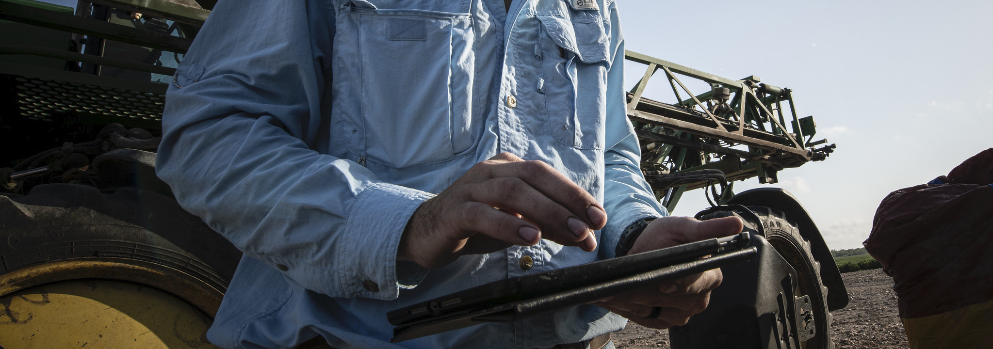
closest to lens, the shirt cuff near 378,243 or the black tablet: the black tablet
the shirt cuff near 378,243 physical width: 79mm
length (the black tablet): 221mm
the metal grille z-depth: 965mm
